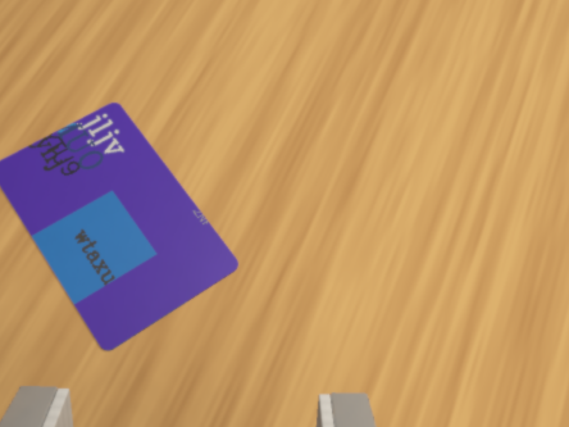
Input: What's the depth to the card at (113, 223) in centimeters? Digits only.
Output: 24.8
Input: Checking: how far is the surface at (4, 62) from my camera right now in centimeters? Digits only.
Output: 28.0
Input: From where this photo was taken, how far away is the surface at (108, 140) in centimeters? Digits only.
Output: 26.4
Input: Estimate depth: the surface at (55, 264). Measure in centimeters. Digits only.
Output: 24.0
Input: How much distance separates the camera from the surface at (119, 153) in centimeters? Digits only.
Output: 26.2
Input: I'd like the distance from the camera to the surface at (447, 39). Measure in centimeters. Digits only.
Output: 29.8
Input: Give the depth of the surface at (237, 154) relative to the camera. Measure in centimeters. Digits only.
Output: 26.6
